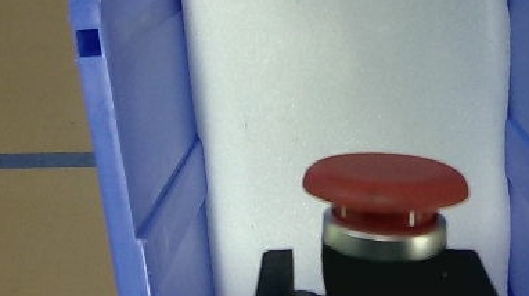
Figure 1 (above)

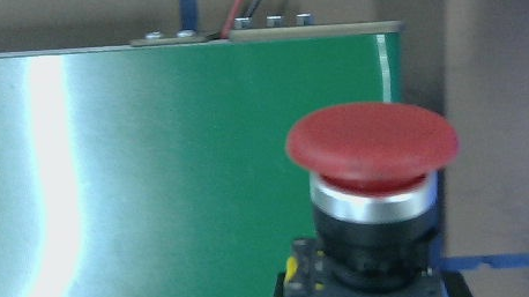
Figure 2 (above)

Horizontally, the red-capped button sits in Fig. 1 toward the right.
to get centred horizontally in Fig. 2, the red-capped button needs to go left.
